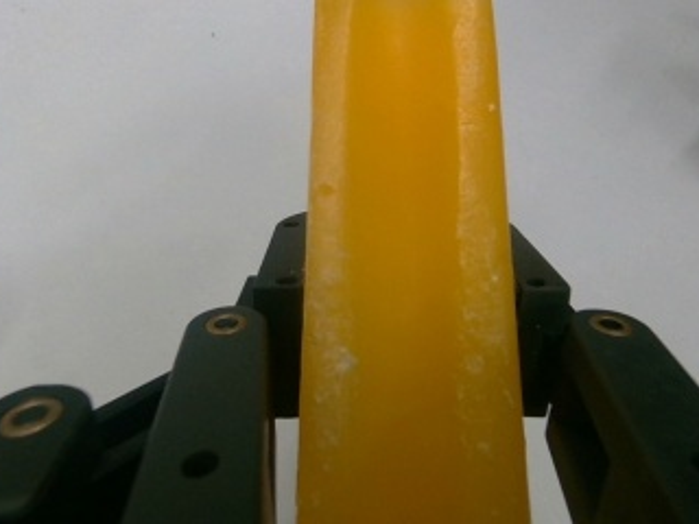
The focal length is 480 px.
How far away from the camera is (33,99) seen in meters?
0.24

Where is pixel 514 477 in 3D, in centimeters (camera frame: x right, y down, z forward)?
(2.3, 3.0, 6.5)

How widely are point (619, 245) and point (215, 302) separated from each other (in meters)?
0.20

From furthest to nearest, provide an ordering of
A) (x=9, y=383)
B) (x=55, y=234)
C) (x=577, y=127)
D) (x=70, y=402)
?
(x=577, y=127) → (x=55, y=234) → (x=9, y=383) → (x=70, y=402)

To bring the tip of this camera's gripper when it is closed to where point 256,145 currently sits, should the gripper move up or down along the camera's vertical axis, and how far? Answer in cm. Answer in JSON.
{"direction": "up", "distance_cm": 5.4}

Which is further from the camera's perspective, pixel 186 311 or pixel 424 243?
pixel 186 311

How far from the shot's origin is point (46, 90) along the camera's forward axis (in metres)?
0.24

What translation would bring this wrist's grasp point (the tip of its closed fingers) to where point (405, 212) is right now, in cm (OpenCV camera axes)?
(0.2, -0.3, -3.1)

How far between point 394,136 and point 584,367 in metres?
0.05

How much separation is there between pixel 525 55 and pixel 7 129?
0.911 feet

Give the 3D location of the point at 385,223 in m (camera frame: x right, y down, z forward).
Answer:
(0.006, -0.006, 0.076)

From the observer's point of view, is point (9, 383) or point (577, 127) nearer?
point (9, 383)

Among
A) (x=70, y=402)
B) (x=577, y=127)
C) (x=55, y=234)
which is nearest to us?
(x=70, y=402)

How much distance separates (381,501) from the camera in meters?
0.07

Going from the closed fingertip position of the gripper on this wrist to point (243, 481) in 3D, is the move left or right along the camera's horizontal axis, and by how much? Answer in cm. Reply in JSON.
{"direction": "left", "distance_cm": 1.8}

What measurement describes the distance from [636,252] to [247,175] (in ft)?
0.65

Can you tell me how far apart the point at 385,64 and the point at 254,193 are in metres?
0.15

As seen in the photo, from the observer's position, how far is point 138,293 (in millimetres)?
206

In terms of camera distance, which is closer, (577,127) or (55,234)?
(55,234)

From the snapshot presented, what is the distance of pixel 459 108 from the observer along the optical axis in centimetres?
8.1

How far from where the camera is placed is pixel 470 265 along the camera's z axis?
7.4 centimetres

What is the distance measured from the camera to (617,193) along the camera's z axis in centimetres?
24.7

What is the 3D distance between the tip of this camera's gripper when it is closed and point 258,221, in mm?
126

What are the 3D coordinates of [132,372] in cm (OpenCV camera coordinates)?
(-8.8, 4.5, 19.4)

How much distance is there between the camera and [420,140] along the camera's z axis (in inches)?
3.12

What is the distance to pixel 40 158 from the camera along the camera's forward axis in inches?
8.90
